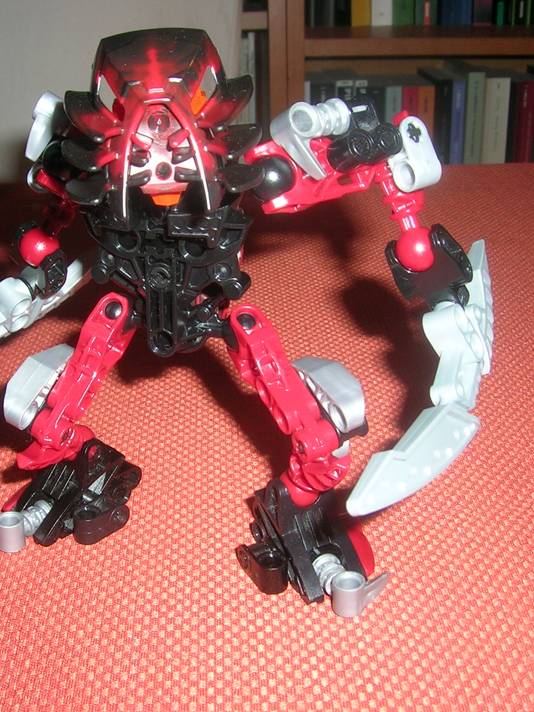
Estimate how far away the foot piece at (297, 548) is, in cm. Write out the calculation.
Opposite edges: (236, 552), (371, 552)
Actual span: about 3.3 cm
Span in the image = 371 - 236 = 135 px
Focal length: about 960 px
Distance from the camera = focal length * actual span / span in the image = 960 * 3.3 / 135 = 23.5 cm
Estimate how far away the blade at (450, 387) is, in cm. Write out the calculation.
Opposite edges: (483, 240), (370, 513)
Actual span: about 6.7 cm
Span in the image = sqrt((483 - 370)^2 + (513 - 240)^2) = 295 px
Distance from the camera = focal length * actual span / span in the image = 960 * 6.7 / 295 = 21.8 cm
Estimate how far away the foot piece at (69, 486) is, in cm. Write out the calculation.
Opposite edges: (32, 535), (139, 467)
Actual span: about 3.3 cm
Span in the image = sqrt((139 - 32)^2 + (535 - 467)^2) = 127 px
Distance from the camera = focal length * actual span / span in the image = 960 * 3.3 / 127 = 24.9 cm
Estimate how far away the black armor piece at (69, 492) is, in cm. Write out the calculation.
Opposite edges: (33, 535), (139, 467)
Actual span: about 3.3 cm
Span in the image = sqrt((139 - 33)^2 + (535 - 467)^2) = 126 px
Distance from the camera = focal length * actual span / span in the image = 960 * 3.3 / 126 = 25.1 cm
